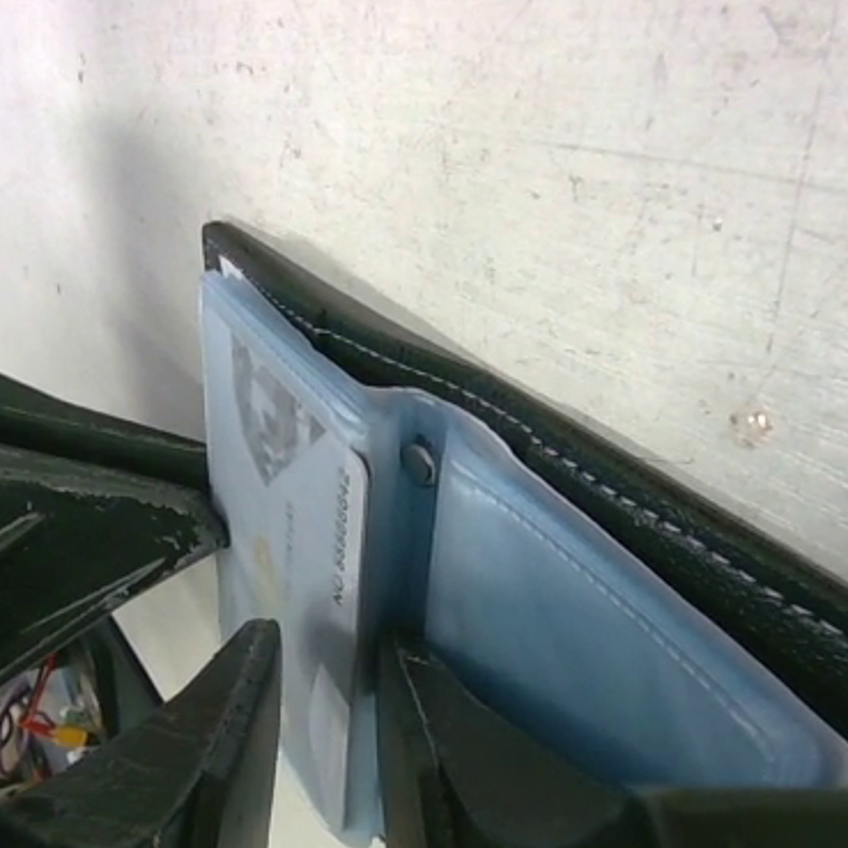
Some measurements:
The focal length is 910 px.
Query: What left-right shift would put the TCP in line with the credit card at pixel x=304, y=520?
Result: left 0.3 cm
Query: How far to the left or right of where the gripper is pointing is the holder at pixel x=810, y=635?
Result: right 4.4 cm
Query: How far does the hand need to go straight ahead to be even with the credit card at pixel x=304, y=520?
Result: 1.0 cm
